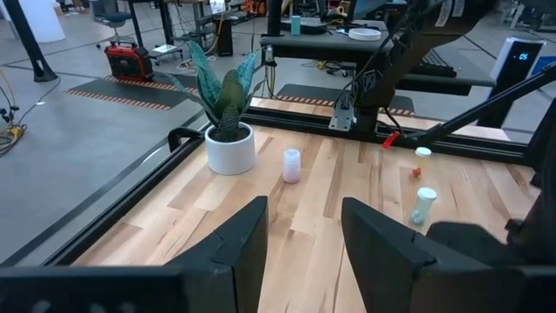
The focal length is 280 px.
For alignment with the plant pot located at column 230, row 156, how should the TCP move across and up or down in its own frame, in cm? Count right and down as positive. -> -10.7, 12.3
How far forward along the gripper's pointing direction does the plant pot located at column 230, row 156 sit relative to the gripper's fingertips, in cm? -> 41.3
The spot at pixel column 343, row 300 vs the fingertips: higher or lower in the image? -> lower
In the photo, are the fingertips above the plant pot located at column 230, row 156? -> no
